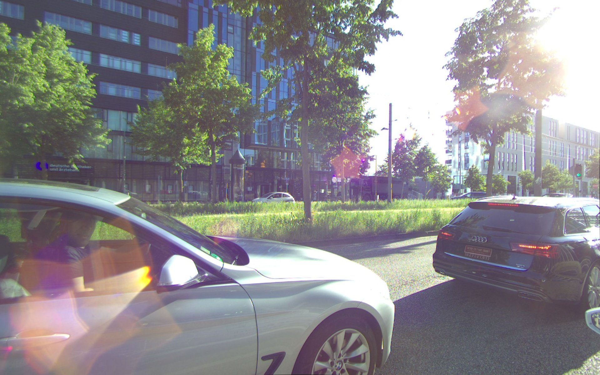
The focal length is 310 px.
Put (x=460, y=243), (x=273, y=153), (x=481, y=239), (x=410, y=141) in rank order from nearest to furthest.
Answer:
(x=481, y=239)
(x=460, y=243)
(x=410, y=141)
(x=273, y=153)

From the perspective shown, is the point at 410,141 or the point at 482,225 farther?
the point at 410,141

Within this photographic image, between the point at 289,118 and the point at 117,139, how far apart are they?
3737 centimetres

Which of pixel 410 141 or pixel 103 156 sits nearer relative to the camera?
pixel 103 156

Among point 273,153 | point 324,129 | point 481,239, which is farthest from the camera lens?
point 273,153

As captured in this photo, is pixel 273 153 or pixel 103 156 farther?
pixel 273 153

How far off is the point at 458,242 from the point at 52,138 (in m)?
28.0

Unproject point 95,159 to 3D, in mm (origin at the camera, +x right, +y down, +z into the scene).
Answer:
(-24767, -3478, 36761)

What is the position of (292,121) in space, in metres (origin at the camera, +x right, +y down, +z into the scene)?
(-0.27, -1.89, 8.82)

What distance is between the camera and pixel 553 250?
143 inches

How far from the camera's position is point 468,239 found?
14.0ft

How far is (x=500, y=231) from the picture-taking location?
4.08 m

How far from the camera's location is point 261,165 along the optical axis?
156ft

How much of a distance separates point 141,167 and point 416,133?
37627mm

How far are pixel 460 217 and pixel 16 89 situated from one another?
60.1 feet

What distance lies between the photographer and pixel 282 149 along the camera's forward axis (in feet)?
172

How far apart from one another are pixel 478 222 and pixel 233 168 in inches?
1049

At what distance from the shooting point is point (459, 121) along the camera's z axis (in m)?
14.5

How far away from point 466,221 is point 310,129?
20723mm

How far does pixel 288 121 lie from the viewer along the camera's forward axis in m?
8.90

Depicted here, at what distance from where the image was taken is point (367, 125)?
24.0 metres

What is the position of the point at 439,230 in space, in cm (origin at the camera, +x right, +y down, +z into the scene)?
(217, 63, 488)

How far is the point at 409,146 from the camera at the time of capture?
4334 centimetres
